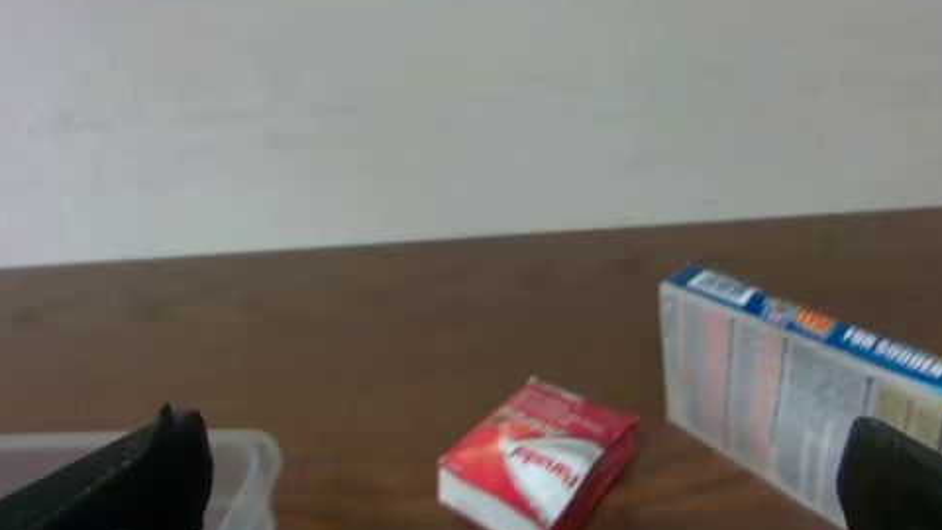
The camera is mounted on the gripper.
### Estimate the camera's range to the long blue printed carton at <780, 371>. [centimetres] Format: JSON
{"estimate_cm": 30}

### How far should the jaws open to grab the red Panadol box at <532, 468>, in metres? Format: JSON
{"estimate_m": 0.07}

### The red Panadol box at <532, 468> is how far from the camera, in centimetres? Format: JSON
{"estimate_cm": 31}

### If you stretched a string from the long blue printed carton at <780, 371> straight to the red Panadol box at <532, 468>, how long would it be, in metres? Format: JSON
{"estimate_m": 0.13}

